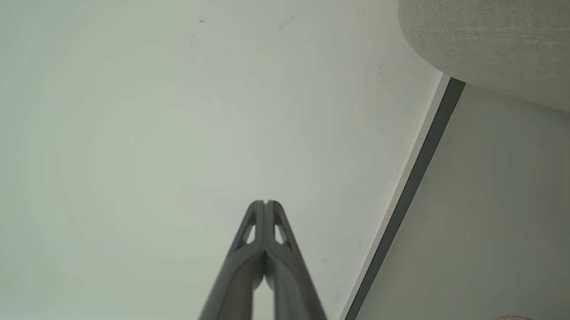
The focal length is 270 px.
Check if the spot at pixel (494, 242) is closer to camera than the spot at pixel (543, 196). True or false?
false
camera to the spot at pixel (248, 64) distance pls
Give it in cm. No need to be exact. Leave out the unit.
58
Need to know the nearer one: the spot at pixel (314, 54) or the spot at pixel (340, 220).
spot at pixel (314, 54)
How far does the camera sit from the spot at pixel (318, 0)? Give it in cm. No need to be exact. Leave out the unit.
55
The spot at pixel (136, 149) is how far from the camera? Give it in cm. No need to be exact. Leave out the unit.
62
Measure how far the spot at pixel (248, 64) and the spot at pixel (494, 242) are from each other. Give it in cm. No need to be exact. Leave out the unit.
60
